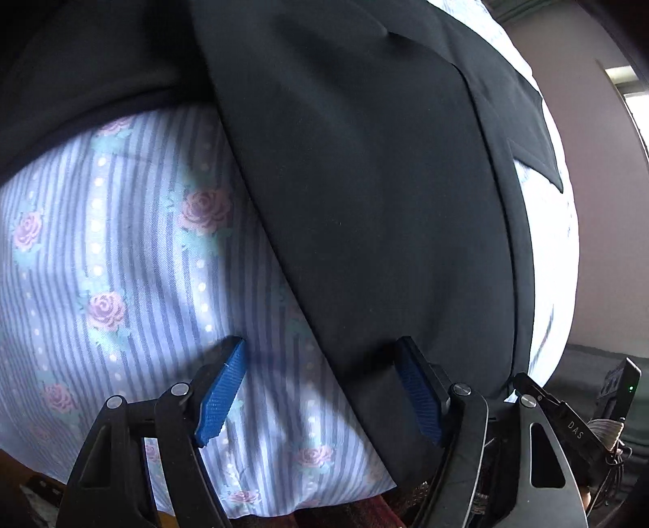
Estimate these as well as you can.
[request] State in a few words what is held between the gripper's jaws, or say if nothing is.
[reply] Nothing is held
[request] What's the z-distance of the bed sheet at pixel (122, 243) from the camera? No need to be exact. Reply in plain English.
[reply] In camera coordinates, the bed sheet at pixel (122, 243) has a depth of 0.08 meters.
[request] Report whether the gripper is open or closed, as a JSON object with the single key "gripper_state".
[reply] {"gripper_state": "open"}
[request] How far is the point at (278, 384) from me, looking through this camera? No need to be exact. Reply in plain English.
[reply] The distance between the lens and the point at (278, 384) is 0.10 meters.
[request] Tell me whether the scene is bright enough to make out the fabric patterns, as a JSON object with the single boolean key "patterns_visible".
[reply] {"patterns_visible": true}
